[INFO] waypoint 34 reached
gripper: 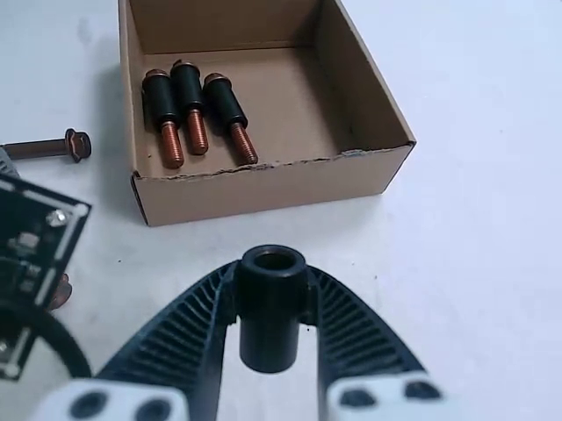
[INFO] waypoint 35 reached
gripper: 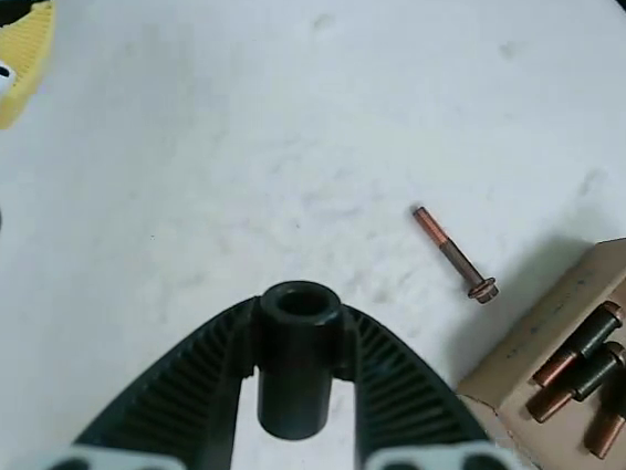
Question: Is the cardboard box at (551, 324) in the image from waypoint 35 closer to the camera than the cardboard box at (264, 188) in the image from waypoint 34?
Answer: No

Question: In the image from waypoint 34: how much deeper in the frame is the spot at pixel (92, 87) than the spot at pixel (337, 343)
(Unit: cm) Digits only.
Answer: 18.3

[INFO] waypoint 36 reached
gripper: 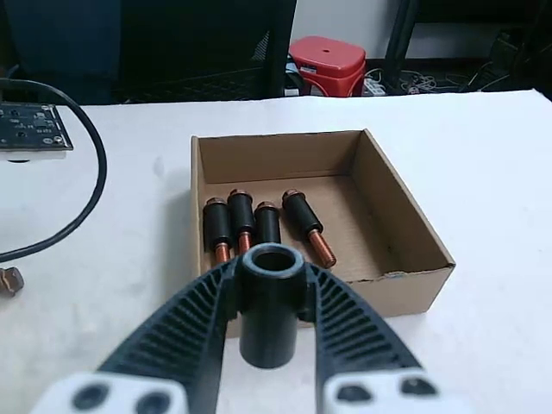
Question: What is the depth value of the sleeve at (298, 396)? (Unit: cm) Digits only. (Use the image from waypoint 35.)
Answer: 12.7

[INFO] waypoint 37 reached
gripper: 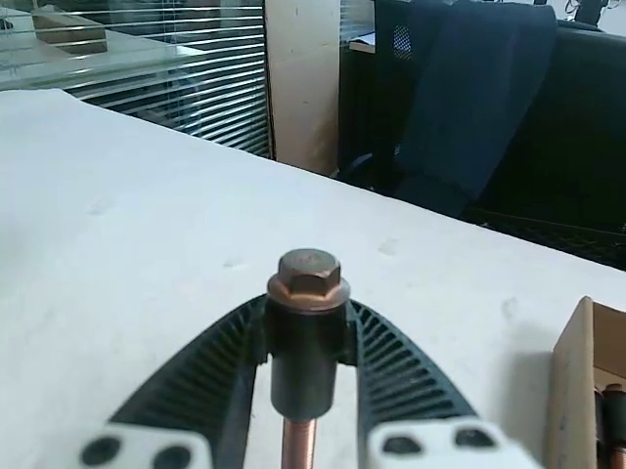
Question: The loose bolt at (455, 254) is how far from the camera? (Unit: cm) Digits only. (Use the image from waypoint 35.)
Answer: 31.8

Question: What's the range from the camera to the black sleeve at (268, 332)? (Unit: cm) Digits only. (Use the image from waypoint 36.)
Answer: 12.8

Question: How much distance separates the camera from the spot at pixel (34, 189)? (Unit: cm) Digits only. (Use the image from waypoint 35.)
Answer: 29.0

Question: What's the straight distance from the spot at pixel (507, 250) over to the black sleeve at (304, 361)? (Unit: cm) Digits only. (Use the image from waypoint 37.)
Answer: 34.4

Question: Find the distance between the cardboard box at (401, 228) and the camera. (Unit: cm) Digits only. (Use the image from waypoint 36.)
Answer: 28.0

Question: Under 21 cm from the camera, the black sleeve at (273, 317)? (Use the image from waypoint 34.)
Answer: Yes

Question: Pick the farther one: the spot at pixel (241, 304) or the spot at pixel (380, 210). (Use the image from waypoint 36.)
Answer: spot at pixel (380, 210)

